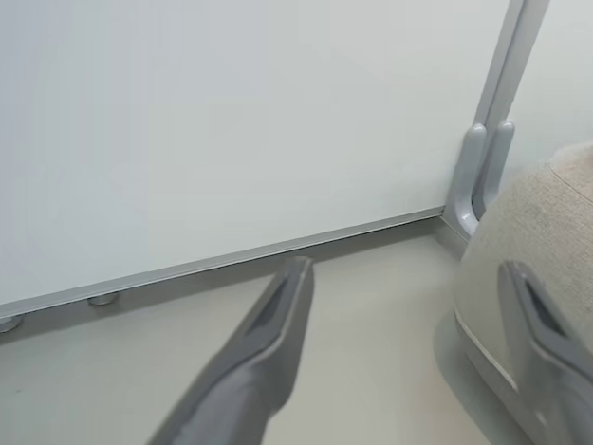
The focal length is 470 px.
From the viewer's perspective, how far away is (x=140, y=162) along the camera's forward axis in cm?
55.1

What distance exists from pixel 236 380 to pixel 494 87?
2.459 feet

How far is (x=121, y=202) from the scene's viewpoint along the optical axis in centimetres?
57.0

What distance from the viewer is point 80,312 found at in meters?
0.681

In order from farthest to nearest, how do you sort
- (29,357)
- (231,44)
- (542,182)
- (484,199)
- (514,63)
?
(484,199) → (514,63) → (29,357) → (231,44) → (542,182)

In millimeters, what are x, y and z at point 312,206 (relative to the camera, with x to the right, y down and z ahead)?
(26, -24, 691)

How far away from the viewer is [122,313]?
68.3 centimetres

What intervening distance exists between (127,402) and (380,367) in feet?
1.029

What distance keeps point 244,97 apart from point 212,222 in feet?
0.562

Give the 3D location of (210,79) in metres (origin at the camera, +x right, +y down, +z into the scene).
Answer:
(-0.088, -0.153, 0.529)

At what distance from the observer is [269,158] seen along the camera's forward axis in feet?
2.019

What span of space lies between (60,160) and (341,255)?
0.440 metres

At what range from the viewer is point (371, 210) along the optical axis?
2.450 ft

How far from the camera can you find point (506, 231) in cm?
45.9

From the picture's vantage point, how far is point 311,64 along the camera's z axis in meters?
0.563

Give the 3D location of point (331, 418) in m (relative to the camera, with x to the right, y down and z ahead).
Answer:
(0.043, 0.241, 0.556)

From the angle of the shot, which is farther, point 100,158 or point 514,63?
point 514,63

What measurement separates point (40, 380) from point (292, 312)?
0.611 meters

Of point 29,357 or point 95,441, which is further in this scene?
point 29,357

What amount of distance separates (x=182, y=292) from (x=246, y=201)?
0.605 ft

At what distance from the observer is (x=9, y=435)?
54.0cm

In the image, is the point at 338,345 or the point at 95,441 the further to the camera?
the point at 338,345

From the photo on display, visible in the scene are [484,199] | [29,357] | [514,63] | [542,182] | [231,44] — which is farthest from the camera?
[484,199]
